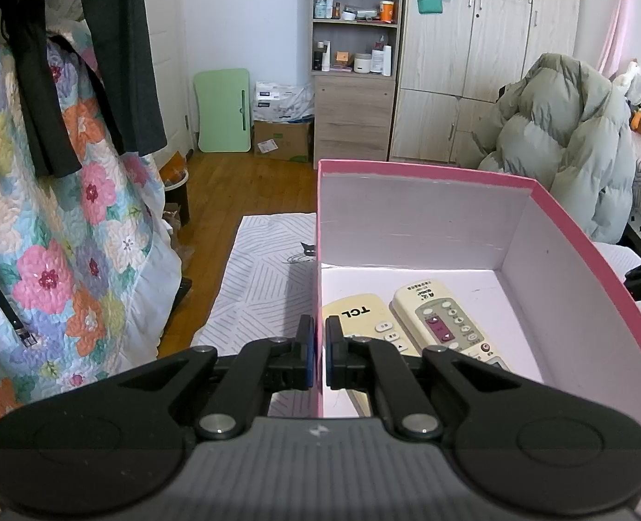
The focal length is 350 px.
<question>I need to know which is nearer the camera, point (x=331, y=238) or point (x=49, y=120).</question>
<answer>point (x=331, y=238)</answer>
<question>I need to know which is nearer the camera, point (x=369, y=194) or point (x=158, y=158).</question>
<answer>point (x=369, y=194)</answer>
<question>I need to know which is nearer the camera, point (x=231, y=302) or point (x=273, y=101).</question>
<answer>point (x=231, y=302)</answer>
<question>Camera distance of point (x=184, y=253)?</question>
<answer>144.7 centimeters</answer>
